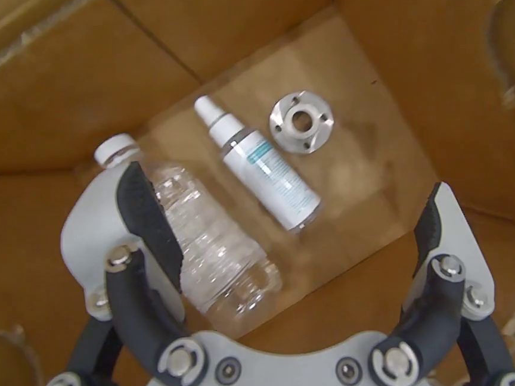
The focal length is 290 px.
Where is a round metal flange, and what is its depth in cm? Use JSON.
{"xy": [301, 121], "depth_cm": 27.1}
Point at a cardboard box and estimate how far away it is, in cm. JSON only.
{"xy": [460, 57], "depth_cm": 16.6}
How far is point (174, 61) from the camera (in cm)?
20.1
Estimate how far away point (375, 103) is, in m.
0.27
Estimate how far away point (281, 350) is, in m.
0.21
